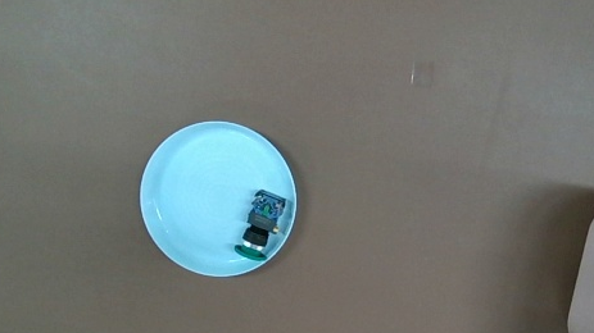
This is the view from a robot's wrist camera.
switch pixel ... (263,220)
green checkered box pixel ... No green checkered box in view
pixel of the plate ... (198,191)
